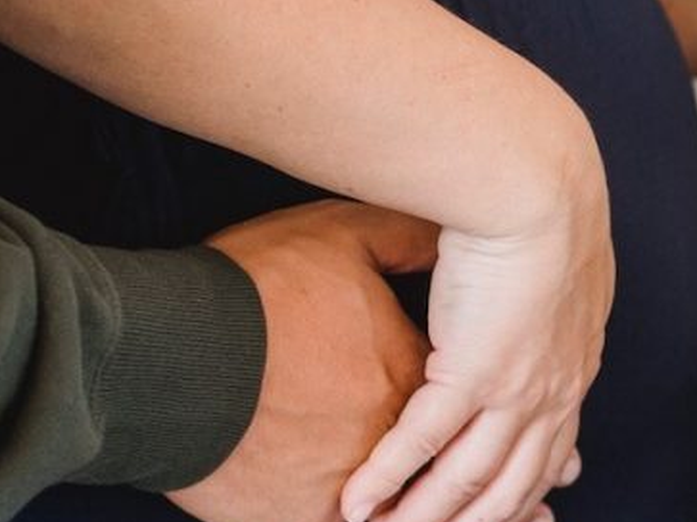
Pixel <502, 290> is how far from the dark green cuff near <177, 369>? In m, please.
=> 0.13 m
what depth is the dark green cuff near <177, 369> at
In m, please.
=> 1.26 m
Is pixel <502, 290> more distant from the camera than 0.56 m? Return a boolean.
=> true
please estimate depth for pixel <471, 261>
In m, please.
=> 1.31 m
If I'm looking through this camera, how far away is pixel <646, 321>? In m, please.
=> 1.48 m
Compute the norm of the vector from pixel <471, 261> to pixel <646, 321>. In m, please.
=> 0.18 m
